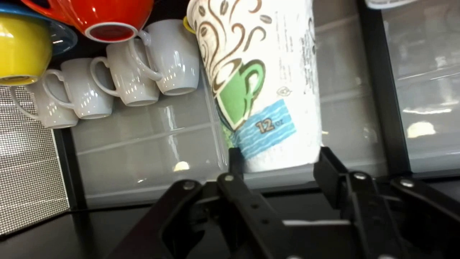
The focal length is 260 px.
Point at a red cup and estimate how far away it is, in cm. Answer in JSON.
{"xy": [109, 20], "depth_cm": 21.5}
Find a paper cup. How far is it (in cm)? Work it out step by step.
Position in the image: (256, 33)
Opposite edges: (211, 86), (317, 78)
Apparent size = sqrt((317 - 211)^2 + (86 - 78)^2) = 106 px
Real size: about 6.2 cm
Distance from the camera = focal length * real size / apparent size = 260 * 6.2 / 106 = 15.2 cm
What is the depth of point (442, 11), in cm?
33.5
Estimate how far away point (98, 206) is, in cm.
59.3
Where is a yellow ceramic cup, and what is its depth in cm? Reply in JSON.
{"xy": [26, 44], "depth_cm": 28.6}
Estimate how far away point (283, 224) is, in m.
0.086
